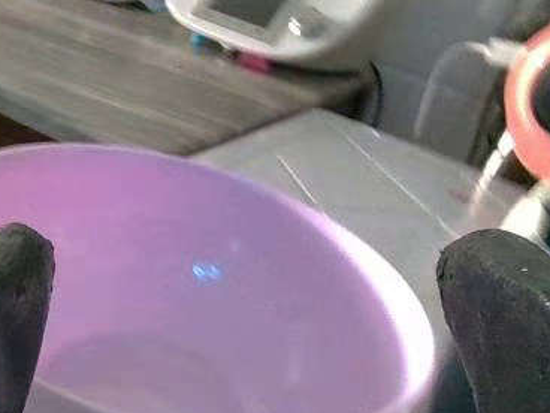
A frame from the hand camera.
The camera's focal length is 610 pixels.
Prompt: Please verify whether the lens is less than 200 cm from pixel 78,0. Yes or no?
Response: yes

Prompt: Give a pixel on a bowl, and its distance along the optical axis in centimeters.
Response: 175,346, 21.4 cm

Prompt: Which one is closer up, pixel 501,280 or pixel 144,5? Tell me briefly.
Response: I'd say pixel 501,280.

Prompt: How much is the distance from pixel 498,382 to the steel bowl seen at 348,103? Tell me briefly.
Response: There isn't a steel bowl in this view.

